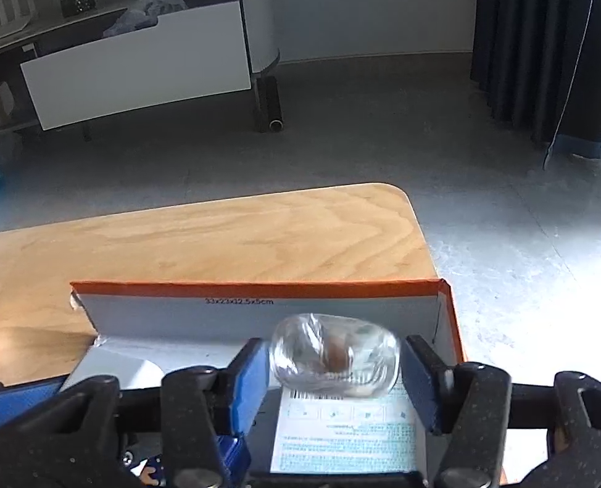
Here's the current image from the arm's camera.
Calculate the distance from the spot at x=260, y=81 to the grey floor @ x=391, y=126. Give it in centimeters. Just about 39.8 centimetres.
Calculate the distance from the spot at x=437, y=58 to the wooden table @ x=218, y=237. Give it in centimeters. Just about 132.6 centimetres.
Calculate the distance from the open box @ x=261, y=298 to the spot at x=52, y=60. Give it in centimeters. Just about 104.2 centimetres.
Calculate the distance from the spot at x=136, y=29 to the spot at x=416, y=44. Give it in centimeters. Just about 89.8 centimetres.
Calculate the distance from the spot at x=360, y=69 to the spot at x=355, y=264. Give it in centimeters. Just about 128.3 centimetres.
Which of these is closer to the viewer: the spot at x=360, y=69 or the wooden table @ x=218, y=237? The wooden table @ x=218, y=237, by the look of it.
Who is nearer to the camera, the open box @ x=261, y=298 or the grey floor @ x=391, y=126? Pretty sure it's the open box.
